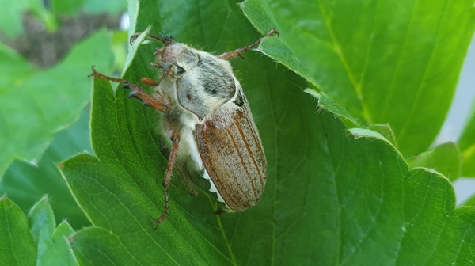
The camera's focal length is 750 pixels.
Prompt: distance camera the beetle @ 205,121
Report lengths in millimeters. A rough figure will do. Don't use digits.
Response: one hundred six millimetres

